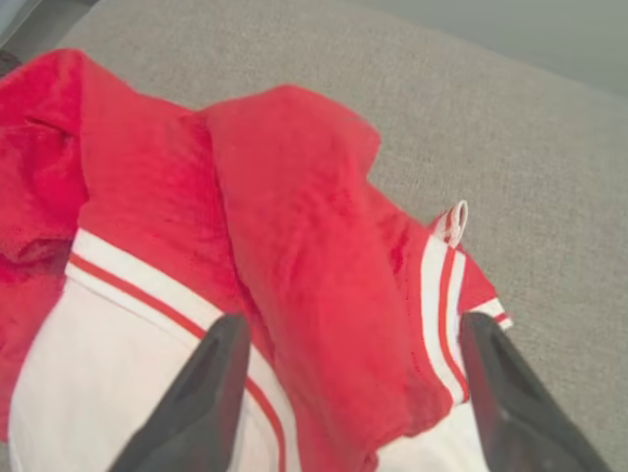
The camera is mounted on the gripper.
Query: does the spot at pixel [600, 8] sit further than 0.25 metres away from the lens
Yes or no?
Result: Yes.
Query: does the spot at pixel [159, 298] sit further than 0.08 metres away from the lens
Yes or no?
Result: Yes.
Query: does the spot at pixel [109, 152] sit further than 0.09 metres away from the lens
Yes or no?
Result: Yes.
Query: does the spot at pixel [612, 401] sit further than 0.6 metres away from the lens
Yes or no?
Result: No.
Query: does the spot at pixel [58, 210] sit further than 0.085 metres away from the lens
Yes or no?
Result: Yes.
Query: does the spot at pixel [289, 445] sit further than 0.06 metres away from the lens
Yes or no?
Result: Yes.
